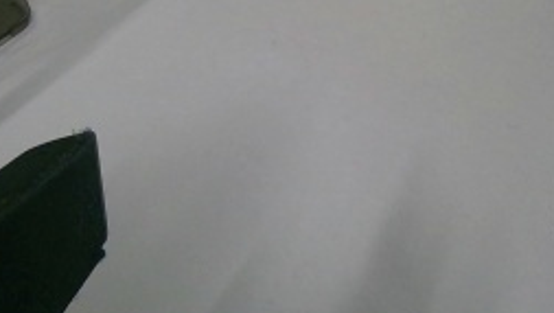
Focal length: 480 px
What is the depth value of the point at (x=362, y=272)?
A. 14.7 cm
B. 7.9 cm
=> A.
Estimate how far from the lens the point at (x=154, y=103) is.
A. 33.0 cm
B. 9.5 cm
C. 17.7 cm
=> C.
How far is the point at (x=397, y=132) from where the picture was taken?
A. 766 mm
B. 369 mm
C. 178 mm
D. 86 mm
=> C.
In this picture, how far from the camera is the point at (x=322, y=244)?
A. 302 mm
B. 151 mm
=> B.
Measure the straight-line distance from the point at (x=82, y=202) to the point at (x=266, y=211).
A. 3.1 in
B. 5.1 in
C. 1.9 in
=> A.
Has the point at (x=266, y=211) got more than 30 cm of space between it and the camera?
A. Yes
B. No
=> B.
